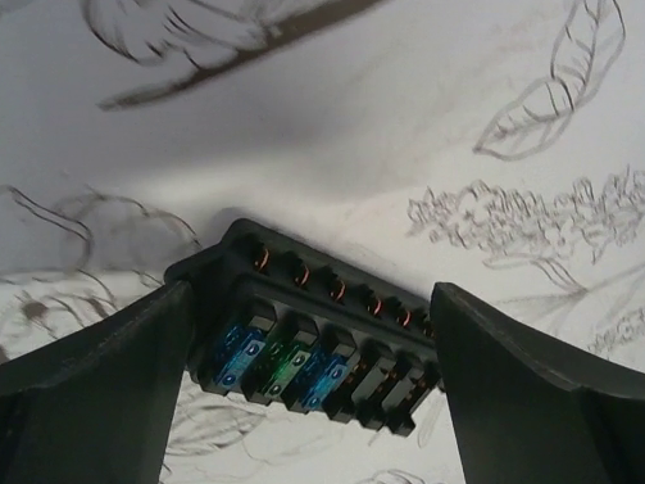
**Where along the depth axis is the spot at 172,442, counting from the camera? Say it as you would aloud.**
Eight inches.

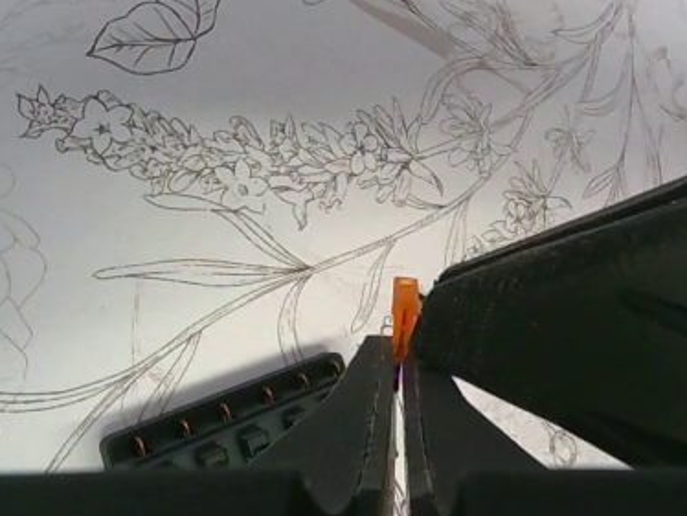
**Where along the depth axis is the spot at 454,425, counting from the camera? Say it as you would aloud.**
Four inches.

